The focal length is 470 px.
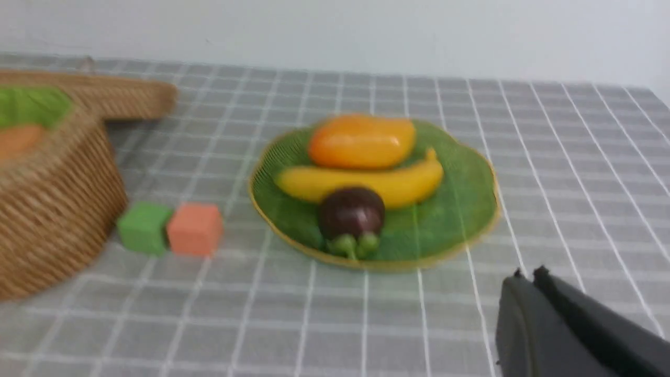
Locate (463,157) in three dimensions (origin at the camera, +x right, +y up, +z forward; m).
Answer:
(0.128, 0.042, 0.513)

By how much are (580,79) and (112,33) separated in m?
0.706

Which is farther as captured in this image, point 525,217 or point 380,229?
point 525,217

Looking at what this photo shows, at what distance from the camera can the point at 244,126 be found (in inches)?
23.63

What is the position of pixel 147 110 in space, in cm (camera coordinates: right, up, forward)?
(-21.5, 9.4, 52.1)

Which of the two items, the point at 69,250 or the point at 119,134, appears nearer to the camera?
the point at 69,250

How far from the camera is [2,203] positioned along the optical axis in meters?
0.337

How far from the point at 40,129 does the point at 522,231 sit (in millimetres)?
468

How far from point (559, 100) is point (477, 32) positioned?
150 millimetres

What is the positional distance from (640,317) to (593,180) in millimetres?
184

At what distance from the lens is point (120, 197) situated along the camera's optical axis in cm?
46.1

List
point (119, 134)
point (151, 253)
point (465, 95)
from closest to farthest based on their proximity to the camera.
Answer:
1. point (151, 253)
2. point (119, 134)
3. point (465, 95)

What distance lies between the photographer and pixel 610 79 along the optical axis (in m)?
0.707

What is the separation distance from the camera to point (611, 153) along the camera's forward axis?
570 mm

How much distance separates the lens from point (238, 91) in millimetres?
666

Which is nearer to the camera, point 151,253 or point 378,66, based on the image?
point 151,253

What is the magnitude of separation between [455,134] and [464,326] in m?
0.285

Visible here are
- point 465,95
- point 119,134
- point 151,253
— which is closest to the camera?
point 151,253

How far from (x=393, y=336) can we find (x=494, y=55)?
1.601 ft

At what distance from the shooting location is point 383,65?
71.9 centimetres

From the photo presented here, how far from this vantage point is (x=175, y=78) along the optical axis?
2.261 feet

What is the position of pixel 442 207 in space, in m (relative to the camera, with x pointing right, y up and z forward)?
(0.100, -0.010, 0.492)

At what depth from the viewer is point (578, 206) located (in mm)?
497
